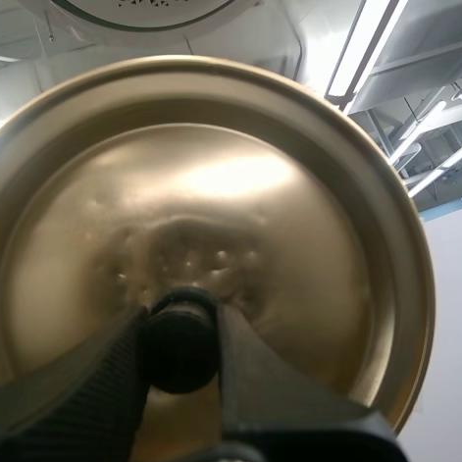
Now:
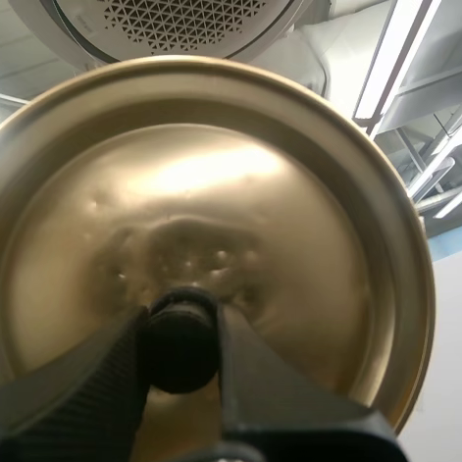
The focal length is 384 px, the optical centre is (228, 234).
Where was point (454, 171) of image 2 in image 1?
[420, 157]
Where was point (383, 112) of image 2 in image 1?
[355, 91]
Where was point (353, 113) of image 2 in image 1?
[326, 90]
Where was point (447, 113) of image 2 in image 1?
[417, 98]
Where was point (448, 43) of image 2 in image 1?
[423, 25]
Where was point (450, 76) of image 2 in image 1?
[423, 59]
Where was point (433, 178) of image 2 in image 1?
[399, 162]
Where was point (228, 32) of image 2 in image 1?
out of view
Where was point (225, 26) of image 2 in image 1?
out of view
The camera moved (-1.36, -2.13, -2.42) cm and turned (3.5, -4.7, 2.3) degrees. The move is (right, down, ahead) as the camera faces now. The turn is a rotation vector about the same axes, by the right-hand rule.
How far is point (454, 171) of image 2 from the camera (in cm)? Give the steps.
Same point in image 1: (420, 157)
Lens distortion: small
With the camera's turn undone = (420, 157) rotated by (-3.5, 4.7, -2.3) degrees = (456, 170)
Parallax in x = 456 - 454 = 2 px, too small to triangulate
Estimated depth ≈ 516.5 cm
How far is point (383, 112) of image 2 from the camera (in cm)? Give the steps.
Same point in image 1: (355, 91)
Lens distortion: small
With the camera's turn undone = (355, 91) rotated by (-3.5, 4.7, -2.3) degrees = (382, 108)
Parallax in y = 108 - 112 = -4 px, too small to triangulate
Estimated depth ≈ 223.1 cm
